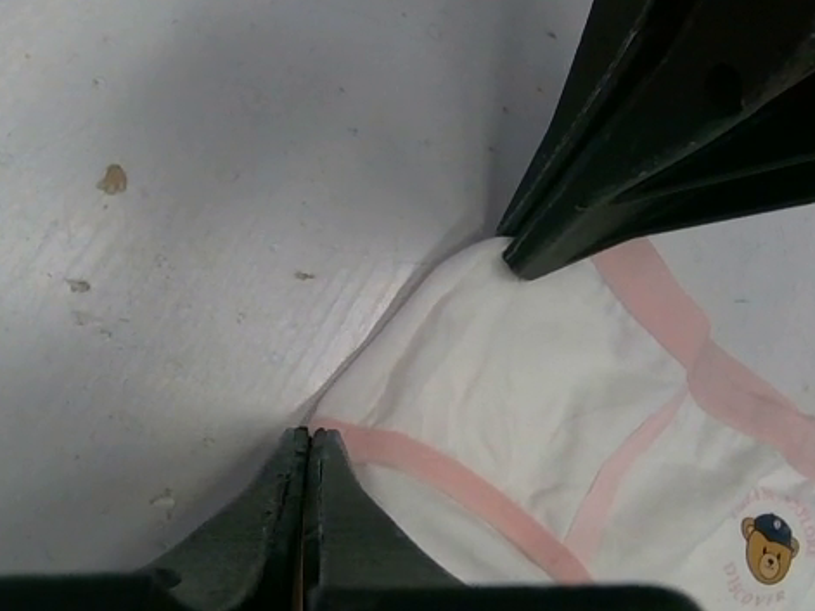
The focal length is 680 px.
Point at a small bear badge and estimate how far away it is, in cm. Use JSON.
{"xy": [769, 553], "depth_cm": 21.7}
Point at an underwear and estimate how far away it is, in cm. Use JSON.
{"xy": [558, 428], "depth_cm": 18.4}
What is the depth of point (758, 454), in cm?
21.8
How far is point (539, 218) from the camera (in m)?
0.154
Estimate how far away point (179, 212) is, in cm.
14.6
